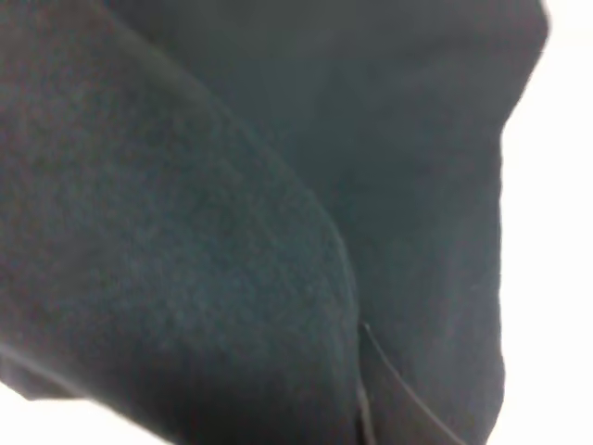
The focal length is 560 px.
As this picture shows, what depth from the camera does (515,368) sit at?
1.319 feet

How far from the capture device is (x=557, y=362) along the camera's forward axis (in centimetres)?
42.8

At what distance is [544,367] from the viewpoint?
1.381ft

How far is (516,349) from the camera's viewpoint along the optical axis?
401mm

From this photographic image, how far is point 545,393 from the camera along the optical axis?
0.43 m
